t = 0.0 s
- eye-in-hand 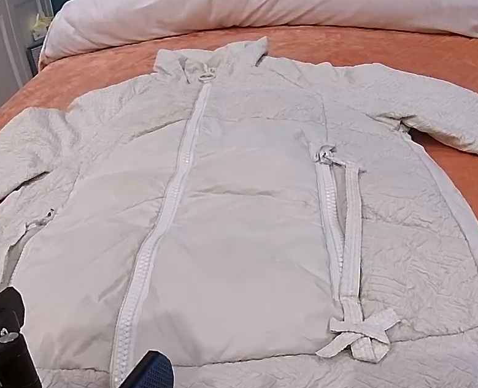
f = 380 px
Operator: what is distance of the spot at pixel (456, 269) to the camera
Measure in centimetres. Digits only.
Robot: 22.6
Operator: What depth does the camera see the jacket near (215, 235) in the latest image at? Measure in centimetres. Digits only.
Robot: 28.2
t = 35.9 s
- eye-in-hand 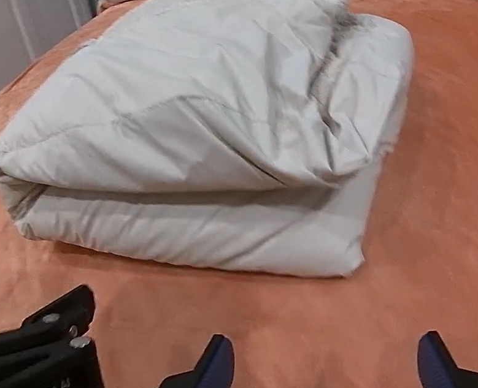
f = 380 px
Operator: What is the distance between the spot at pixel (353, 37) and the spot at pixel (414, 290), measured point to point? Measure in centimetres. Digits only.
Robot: 18.2
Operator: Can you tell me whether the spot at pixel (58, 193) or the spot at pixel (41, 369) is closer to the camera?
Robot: spot at pixel (41, 369)
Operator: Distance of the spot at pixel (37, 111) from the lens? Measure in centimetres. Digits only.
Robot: 22.3
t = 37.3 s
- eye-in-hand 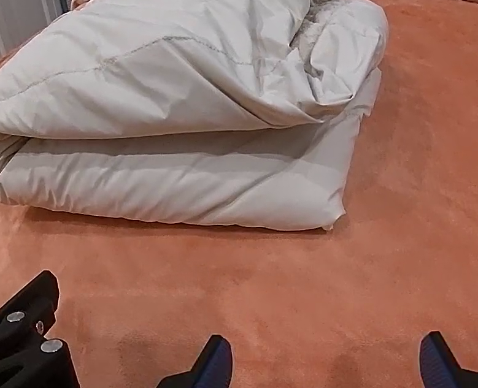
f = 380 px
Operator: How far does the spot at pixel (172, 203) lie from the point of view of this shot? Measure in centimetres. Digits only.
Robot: 21.4
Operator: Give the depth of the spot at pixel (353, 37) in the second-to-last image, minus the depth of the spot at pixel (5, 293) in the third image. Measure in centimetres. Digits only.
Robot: 3.7
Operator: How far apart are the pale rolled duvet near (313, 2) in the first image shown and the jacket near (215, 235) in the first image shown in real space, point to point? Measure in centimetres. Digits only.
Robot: 81.9
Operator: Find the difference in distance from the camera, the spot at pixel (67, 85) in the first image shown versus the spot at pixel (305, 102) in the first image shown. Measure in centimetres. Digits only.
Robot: 35.8
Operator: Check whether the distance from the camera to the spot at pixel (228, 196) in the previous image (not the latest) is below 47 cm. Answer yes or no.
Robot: Yes.
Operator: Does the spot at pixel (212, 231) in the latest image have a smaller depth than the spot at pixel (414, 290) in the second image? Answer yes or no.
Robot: No.
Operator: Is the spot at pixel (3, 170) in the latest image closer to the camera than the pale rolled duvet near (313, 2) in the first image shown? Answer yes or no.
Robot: Yes.
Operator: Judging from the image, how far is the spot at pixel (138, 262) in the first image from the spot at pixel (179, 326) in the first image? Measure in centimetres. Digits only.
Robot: 8.0
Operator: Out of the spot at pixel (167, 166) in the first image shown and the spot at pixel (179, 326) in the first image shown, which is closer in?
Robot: spot at pixel (179, 326) in the first image shown
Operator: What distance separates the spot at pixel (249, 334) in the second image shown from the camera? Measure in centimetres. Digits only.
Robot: 20.1
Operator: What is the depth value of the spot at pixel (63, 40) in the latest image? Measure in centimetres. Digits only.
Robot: 21.0
